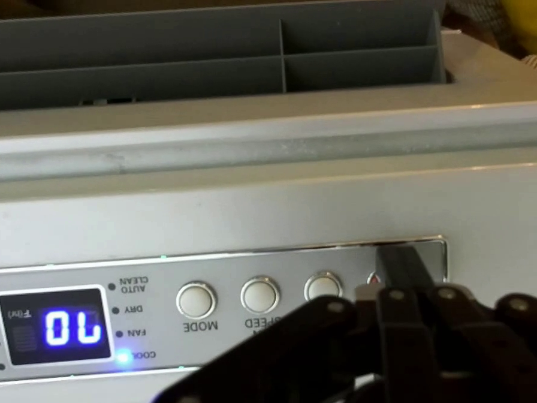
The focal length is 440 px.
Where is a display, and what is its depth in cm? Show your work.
Location: (55, 319)
Edges: (3, 329), (107, 322)
Apparent size = √((107 − 3)² + (329 − 322)²) = 104 px
Real size ≈ 4.1 cm
Distance from the camera = focal length × real size ÷ apparent size = 440 × 4.1 ÷ 104 = 17.3 cm
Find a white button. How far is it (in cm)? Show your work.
Location: (196, 301)
Edges: (177, 300), (215, 300)
Apparent size = 215 − 177 = 38 px
Real size ≈ 1.5 cm
Distance from the camera = focal length × real size ÷ apparent size = 440 × 1.5 ÷ 38 = 17.4 cm
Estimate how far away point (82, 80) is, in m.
0.224
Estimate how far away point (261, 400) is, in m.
0.090
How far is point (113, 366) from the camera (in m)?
0.183
